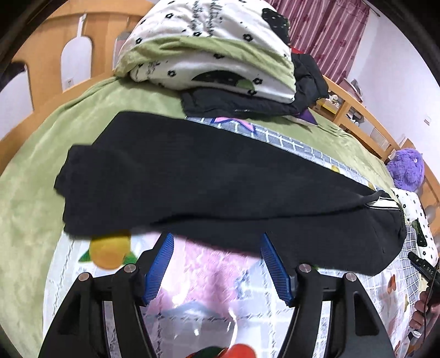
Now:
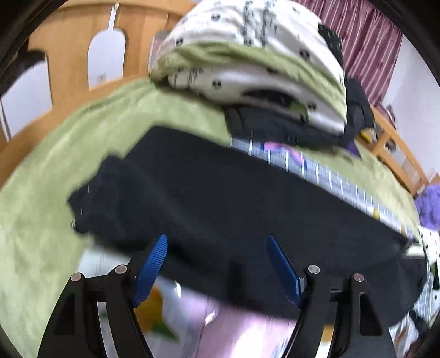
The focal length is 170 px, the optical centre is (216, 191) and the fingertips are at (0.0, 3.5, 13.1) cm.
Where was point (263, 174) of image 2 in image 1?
[215, 138]
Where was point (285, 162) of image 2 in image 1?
[235, 128]
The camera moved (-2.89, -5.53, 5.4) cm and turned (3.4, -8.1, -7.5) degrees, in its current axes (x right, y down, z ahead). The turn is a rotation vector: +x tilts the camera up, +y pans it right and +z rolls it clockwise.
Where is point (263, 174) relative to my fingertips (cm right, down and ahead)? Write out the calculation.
Match in image 1: (215, 138)
Lens distortion: too large to triangulate
Depth ≈ 26.2 cm
Right of the camera ≈ 7.5 cm
Down from the camera ≈ -2.7 cm
From the fingertips = (right, down, depth) - fingertips = (7.5, -2.7, 26.2) - (0.0, 3.5, 13.1) = (7.5, -6.2, 13.1) cm
Is that point where the fingertips would close? no
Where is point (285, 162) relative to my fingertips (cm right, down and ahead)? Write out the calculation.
Match in image 1: (235, 128)
Lens distortion: small
Without the rotation = (235, 128) rotated by (-3.4, 8.1, 7.5) degrees = (267, 142)
Disparity in y = 142 - 162 = -20 px
Pixels from centre = 142 - 191 = -49 px
Depth = (focal length × move down - pixels from centre × move ahead) / disparity = (170 × (-5.53) - (-49) × 5.4) / (-20) = (-940.1 - (-264.6)) / (-20) = -675.5 / (-20) = 33.8 cm
Right of the camera ≈ 14.8 cm
Down from the camera ≈ -6.1 cm
From the fingertips = (right, down, depth) - fingertips = (14.8, -6.1, 33.8) - (0.0, 3.5, 13.1) = (14.8, -9.6, 20.7) cm
Is that point where the fingertips would close? no
